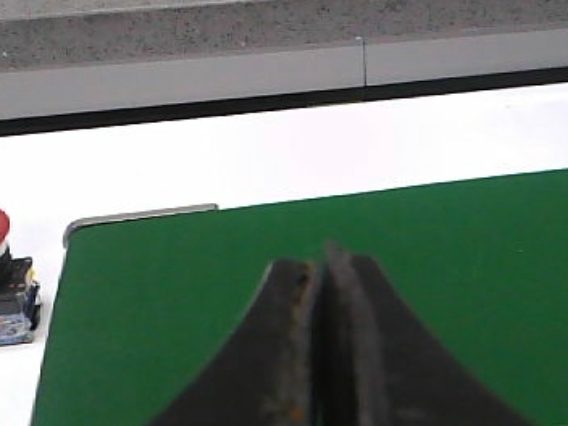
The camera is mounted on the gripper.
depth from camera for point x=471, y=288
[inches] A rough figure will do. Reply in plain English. The z-distance from the camera to point x=471, y=288 is 14 in.
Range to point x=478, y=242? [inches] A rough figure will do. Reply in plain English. The range from the camera to point x=478, y=242 is 15 in.
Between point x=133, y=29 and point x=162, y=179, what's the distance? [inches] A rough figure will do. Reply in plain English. The actual distance between point x=133, y=29 and point x=162, y=179 is close to 4 in.
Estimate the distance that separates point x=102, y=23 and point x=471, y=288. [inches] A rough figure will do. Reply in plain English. In the real scene, point x=102, y=23 and point x=471, y=288 are separated by 13 in, point to point.
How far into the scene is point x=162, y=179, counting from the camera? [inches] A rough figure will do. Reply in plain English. From the lens, point x=162, y=179 is about 22 in away.
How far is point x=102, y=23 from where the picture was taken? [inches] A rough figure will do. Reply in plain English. Along the camera's viewing axis, point x=102, y=23 is 22 in out.
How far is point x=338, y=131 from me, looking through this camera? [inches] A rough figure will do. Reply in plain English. Looking through the camera, point x=338, y=131 is about 23 in away.
